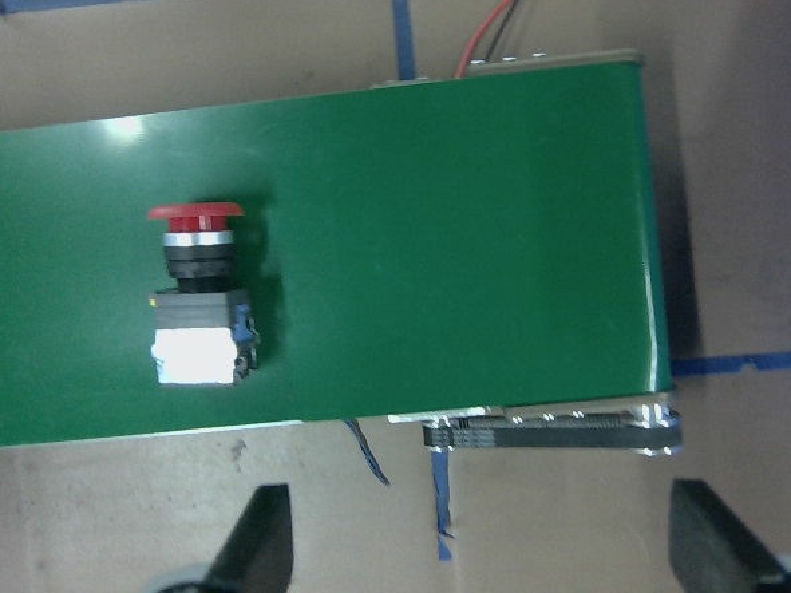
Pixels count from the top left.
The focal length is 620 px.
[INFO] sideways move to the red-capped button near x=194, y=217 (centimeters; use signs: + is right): -11.9
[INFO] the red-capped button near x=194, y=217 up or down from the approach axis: up
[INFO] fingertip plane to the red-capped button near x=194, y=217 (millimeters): 125
